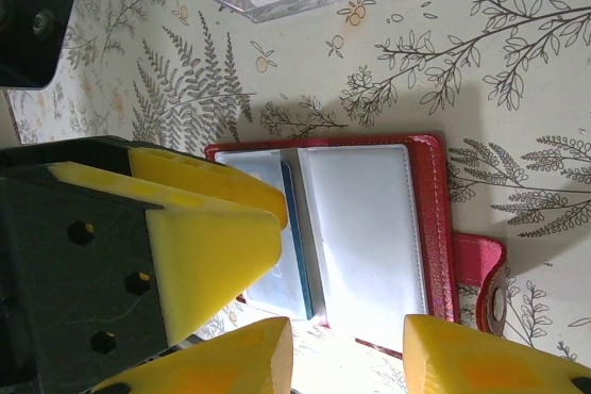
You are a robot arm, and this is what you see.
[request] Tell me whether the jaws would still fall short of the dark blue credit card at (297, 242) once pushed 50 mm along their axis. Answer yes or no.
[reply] Yes
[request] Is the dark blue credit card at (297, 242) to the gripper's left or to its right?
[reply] Left
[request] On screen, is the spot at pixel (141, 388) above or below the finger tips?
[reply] Below
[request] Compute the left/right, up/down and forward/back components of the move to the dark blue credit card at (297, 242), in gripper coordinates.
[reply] Left: 24 mm, down: 48 mm and forward: 109 mm
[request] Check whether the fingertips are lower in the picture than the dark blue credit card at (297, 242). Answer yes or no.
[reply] Yes
